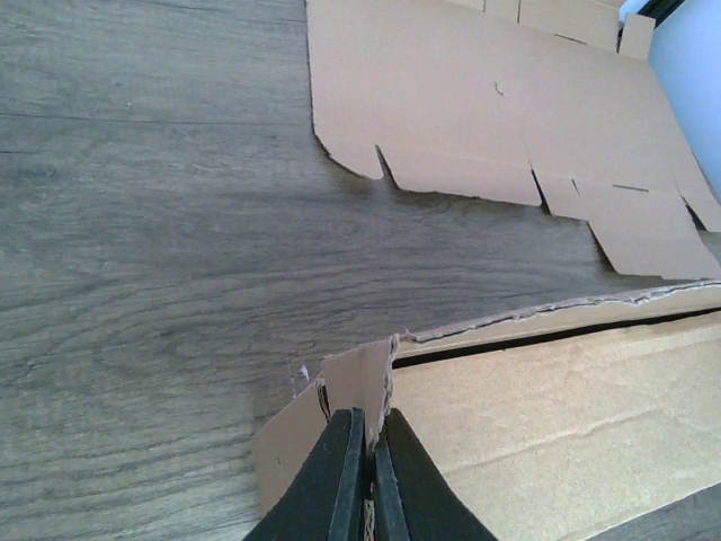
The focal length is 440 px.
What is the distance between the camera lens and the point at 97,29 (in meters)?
0.362

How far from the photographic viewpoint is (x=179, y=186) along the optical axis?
33.1cm

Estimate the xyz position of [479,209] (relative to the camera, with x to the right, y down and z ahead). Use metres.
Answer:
(0.111, -0.063, 0.429)

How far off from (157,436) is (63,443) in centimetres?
4.8

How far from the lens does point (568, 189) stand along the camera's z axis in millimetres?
486

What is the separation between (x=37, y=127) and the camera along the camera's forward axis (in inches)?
12.25

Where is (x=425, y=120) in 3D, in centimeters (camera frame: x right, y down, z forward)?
(6.2, -15.8, 45.2)

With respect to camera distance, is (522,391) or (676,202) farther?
(676,202)

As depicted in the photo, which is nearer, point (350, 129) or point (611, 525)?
point (611, 525)

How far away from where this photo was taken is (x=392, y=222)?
38.6 cm

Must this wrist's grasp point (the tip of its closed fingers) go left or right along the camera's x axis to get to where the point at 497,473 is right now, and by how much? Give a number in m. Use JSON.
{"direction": "right", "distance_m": 0.039}

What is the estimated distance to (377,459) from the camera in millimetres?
70

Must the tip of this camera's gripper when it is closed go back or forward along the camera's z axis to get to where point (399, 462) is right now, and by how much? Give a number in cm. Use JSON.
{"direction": "back", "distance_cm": 2.8}

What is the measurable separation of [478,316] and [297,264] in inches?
6.26

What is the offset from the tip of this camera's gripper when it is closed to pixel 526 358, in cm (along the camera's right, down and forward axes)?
(5.5, -0.6, 5.7)

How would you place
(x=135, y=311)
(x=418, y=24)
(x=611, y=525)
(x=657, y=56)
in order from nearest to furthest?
(x=611, y=525) → (x=135, y=311) → (x=418, y=24) → (x=657, y=56)

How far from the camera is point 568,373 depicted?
15.4cm

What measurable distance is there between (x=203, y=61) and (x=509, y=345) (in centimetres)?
37.1

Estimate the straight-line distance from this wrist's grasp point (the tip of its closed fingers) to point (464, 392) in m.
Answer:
0.055

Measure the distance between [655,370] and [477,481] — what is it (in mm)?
88

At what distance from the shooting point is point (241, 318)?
0.307 m

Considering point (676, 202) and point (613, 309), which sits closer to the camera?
point (613, 309)

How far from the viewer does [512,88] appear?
528 mm

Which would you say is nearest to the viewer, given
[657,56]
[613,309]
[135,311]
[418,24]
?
[613,309]

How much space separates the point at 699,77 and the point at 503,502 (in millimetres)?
789

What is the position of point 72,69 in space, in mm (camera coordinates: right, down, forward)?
(-228, -160, 340)

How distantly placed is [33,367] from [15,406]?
2.2 centimetres
